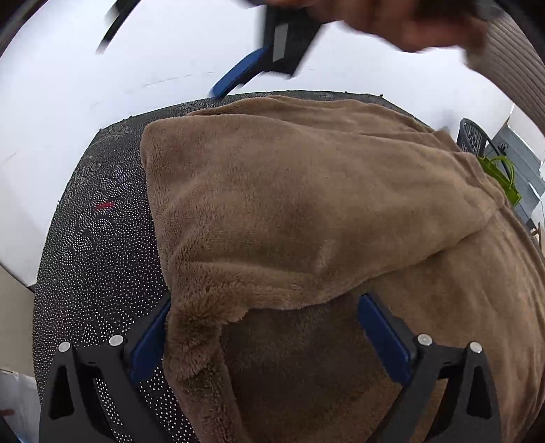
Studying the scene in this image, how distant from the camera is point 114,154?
252 millimetres

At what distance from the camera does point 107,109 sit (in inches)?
11.88

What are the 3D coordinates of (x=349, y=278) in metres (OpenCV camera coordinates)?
(0.041, 0.030, 0.107)

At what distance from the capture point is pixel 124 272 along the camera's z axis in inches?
5.37

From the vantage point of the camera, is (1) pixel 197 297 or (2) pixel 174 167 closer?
(1) pixel 197 297

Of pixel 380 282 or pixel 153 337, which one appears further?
pixel 380 282

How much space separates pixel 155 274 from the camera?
0.455ft

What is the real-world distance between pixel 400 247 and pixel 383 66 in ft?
2.203

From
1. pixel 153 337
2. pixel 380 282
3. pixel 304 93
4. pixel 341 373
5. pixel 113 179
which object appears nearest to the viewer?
pixel 153 337

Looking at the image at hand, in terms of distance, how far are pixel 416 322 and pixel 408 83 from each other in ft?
2.702

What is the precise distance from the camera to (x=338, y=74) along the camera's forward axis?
470 millimetres

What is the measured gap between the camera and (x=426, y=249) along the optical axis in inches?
4.97

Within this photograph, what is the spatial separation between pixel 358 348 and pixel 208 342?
8.4cm

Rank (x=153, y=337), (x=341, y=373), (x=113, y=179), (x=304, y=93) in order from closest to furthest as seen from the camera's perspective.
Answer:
1. (x=153, y=337)
2. (x=341, y=373)
3. (x=113, y=179)
4. (x=304, y=93)

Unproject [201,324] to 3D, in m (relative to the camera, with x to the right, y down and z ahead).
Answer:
(-0.029, 0.042, 0.078)

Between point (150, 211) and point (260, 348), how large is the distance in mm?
153

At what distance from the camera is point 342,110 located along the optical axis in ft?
1.057

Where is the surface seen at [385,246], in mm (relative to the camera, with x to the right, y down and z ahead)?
(67, 14, 116)

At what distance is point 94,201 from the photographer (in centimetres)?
18.4

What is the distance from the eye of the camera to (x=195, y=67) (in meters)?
0.339

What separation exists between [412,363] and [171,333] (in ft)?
0.314

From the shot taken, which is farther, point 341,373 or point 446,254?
point 446,254

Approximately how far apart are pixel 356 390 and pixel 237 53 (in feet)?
1.746
